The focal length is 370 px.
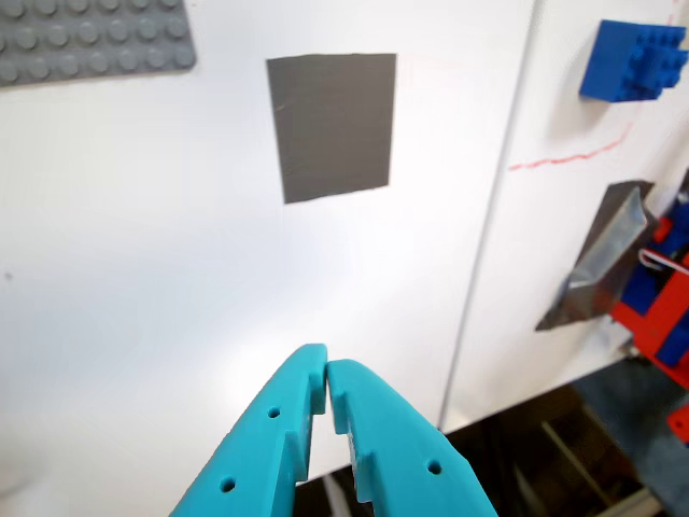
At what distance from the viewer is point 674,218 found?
26.2cm

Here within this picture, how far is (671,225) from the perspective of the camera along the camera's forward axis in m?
0.263

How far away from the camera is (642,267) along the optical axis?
0.865 ft
